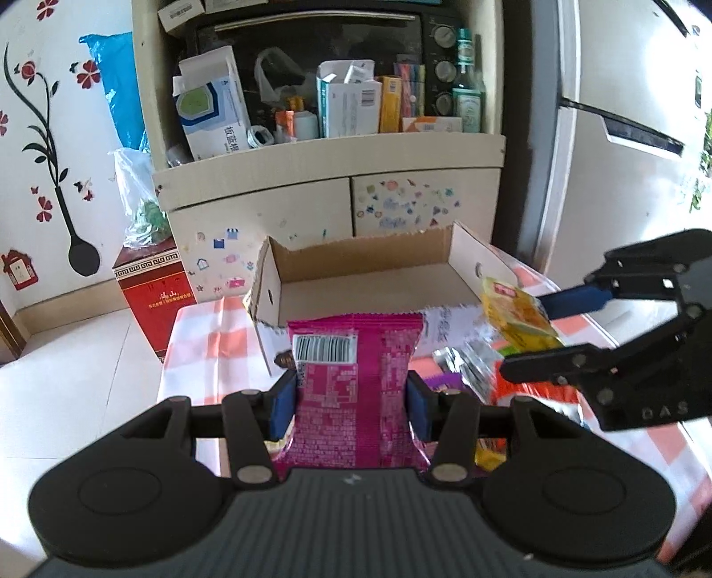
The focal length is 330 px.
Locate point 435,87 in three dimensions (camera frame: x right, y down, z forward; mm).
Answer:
(141, -362, 470)

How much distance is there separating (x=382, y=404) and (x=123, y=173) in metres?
0.737

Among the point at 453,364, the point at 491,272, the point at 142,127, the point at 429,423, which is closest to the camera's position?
the point at 429,423

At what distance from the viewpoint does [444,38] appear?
1.351 feet

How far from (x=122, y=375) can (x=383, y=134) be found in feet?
2.726

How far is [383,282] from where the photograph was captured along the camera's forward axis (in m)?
0.480

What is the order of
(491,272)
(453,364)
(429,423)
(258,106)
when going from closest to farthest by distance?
1. (429,423)
2. (453,364)
3. (491,272)
4. (258,106)

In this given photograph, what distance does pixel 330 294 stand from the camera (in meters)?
0.465

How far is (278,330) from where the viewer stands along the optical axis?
30.7cm

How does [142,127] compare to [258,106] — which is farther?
[142,127]

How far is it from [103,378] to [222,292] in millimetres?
561

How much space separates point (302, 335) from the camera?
0.160 metres

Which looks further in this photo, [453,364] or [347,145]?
[347,145]

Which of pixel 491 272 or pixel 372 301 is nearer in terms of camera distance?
pixel 491 272

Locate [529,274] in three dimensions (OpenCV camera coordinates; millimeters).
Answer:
(288, -40, 487)

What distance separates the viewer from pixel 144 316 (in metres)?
0.655

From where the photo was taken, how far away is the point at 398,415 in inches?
5.31

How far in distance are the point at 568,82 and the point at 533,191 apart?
22.7 cm

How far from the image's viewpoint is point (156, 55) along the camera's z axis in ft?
0.983

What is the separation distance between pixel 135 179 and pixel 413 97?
0.580 meters

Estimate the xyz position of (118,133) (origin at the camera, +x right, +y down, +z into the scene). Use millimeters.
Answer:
(-576, -409, 588)

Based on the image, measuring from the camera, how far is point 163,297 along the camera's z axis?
25.57 inches

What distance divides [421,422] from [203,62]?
488mm
